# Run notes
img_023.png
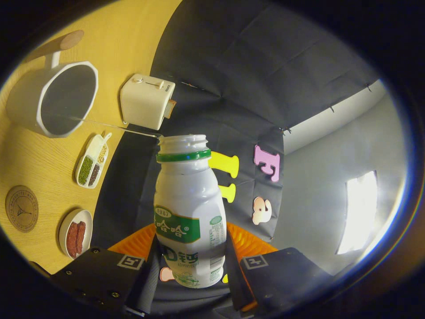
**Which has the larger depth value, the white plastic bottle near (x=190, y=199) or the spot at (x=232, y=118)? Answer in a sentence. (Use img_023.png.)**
Seen from the camera, of the white plastic bottle near (x=190, y=199) and the spot at (x=232, y=118) the further one is the spot at (x=232, y=118).

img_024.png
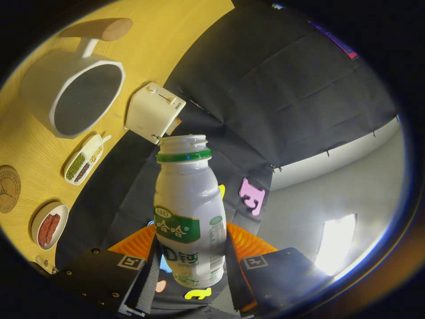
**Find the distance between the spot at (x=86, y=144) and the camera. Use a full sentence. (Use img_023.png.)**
The camera's distance to the spot at (x=86, y=144) comes out to 0.3 metres.

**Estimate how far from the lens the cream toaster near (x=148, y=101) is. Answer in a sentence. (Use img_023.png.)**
The photo places the cream toaster near (x=148, y=101) at a depth of 0.4 metres.

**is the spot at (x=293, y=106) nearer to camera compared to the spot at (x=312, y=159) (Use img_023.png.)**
yes

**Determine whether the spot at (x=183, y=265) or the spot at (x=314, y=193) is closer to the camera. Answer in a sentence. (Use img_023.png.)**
Comparing how far the spot at (x=183, y=265) and the spot at (x=314, y=193) are from the camera, the nearer is the spot at (x=183, y=265).

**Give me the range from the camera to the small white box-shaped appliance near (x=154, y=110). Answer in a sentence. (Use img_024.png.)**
The distance between the lens and the small white box-shaped appliance near (x=154, y=110) is 0.4 metres.

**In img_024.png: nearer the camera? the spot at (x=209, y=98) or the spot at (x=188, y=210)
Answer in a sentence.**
Comparing the spot at (x=209, y=98) with the spot at (x=188, y=210), the nearer to the camera is the spot at (x=188, y=210).

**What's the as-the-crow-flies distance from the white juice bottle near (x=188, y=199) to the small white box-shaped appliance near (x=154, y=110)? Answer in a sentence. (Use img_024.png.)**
The distance from the white juice bottle near (x=188, y=199) to the small white box-shaped appliance near (x=154, y=110) is 0.5 metres.

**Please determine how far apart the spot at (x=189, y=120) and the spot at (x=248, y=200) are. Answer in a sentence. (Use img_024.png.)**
Measured in 3D, the distance from the spot at (x=189, y=120) to the spot at (x=248, y=200) is 1.0 metres.

